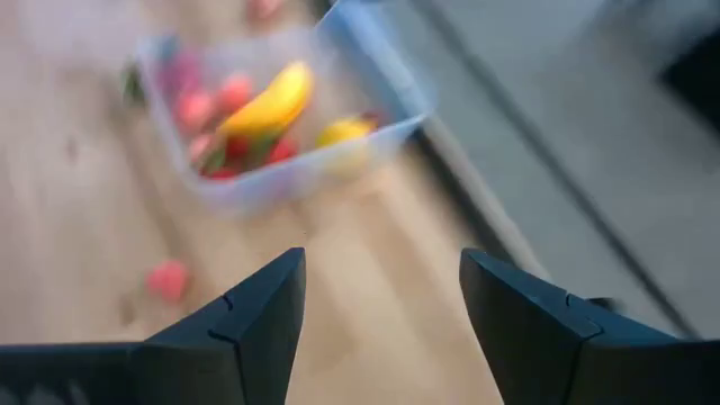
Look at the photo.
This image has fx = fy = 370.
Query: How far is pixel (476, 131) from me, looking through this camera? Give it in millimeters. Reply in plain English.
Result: Pixel (476, 131) appears at a camera distance of 1462 millimeters.
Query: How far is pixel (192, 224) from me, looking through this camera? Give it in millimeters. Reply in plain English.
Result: Pixel (192, 224) appears at a camera distance of 292 millimeters.
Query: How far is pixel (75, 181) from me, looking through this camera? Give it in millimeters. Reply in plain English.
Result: Pixel (75, 181) appears at a camera distance of 285 millimeters.
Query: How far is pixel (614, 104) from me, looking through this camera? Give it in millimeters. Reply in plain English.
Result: Pixel (614, 104) appears at a camera distance of 1739 millimeters.
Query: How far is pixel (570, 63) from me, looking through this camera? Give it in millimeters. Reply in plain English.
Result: Pixel (570, 63) appears at a camera distance of 1802 millimeters.
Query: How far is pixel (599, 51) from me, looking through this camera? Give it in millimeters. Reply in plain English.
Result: Pixel (599, 51) appears at a camera distance of 1895 millimeters.
